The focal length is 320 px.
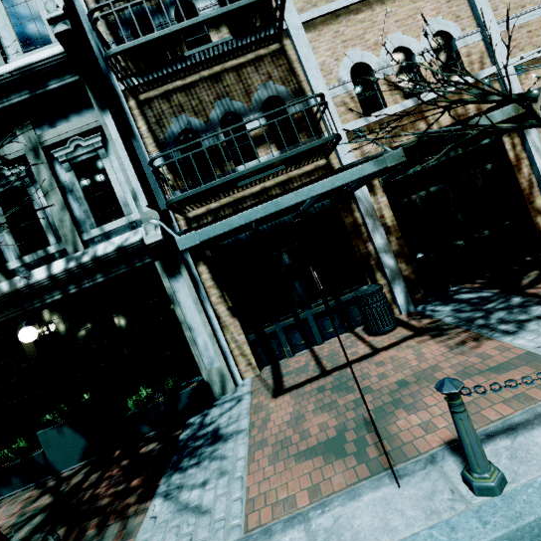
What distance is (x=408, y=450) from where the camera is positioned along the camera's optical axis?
3.20m

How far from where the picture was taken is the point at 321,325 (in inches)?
282

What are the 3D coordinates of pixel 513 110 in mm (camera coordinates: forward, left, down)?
(3940, -3084, -2029)

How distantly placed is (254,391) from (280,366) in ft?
3.04

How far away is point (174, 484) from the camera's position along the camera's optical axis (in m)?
4.22

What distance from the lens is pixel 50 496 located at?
539cm

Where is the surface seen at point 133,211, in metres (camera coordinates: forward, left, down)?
(6.60, 2.84, -1.24)

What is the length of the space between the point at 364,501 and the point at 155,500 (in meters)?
2.70

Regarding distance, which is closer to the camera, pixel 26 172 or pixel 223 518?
pixel 223 518

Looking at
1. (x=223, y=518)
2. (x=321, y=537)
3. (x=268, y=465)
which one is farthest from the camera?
(x=268, y=465)

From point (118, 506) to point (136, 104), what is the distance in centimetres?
702

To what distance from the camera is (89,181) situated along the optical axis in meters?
6.54

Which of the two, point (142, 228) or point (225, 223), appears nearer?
point (225, 223)

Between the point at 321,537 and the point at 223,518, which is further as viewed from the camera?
the point at 223,518

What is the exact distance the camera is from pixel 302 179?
6.81 meters

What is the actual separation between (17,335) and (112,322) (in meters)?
1.89

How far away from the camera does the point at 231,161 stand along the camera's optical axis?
6728 millimetres

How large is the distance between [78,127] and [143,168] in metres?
1.46

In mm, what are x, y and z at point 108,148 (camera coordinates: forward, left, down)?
(6524, 3334, -2526)

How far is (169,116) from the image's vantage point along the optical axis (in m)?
6.64

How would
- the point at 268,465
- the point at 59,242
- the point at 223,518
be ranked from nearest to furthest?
the point at 223,518 → the point at 268,465 → the point at 59,242

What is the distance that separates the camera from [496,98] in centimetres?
343

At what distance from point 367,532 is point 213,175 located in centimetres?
632
